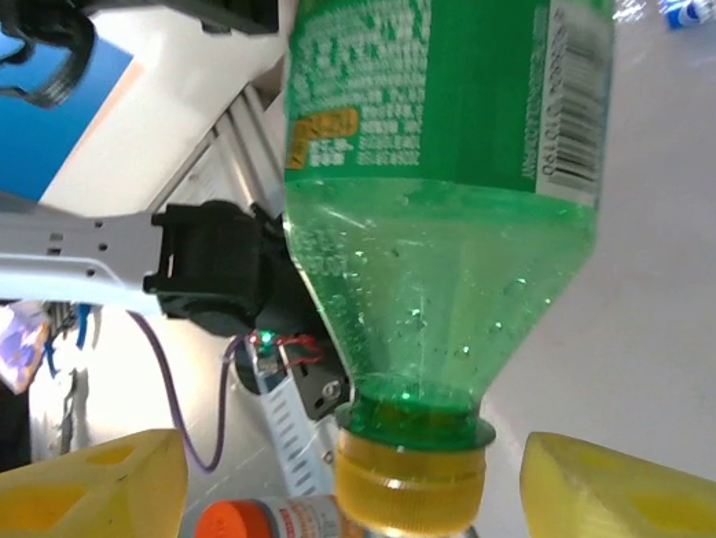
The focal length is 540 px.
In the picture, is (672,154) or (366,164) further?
(672,154)

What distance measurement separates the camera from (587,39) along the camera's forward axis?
0.292ft

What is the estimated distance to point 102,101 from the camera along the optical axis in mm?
588

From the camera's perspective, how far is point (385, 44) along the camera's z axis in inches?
3.32

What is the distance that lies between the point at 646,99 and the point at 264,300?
285 millimetres

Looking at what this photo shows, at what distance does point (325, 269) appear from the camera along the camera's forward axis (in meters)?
0.10

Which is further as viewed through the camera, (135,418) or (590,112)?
(135,418)

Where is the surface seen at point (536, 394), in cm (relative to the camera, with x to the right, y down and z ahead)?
(10.8, 7.5, 32.8)

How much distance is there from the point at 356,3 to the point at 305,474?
0.40 m

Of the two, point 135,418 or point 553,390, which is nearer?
point 553,390

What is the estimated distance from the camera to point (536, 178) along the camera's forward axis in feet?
0.27

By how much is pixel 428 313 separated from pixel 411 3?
49 millimetres

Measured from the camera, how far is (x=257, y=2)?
13.0 centimetres

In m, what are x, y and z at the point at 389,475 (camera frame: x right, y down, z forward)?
(0.005, 0.036, 0.094)

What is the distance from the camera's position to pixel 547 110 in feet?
0.28

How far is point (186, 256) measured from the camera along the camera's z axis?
1.188 ft

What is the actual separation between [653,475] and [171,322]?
1.987 feet
